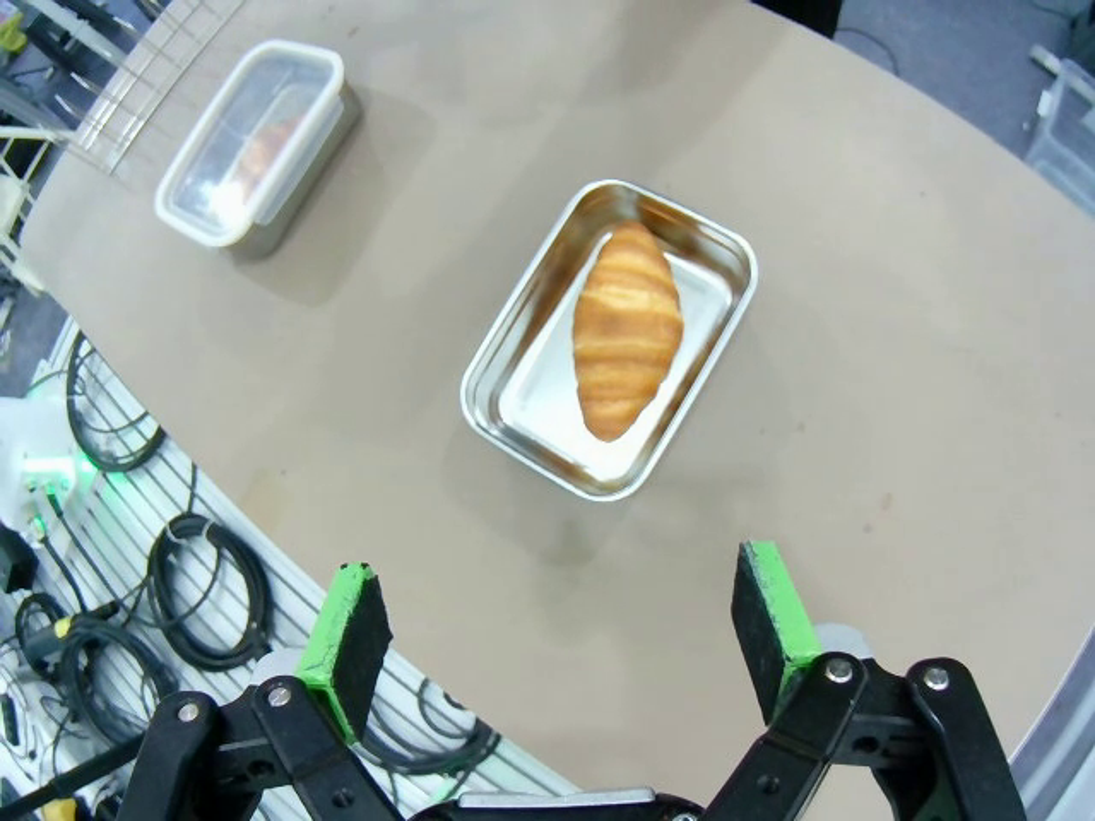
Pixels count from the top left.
The overall length of the golden bread roll @ (628, 325) works out to 0.137 metres.
To fit around the golden bread roll @ (628, 325), the fingers should spread 0.068 metres.
The golden bread roll @ (628, 325) is at a depth of 0.372 metres.
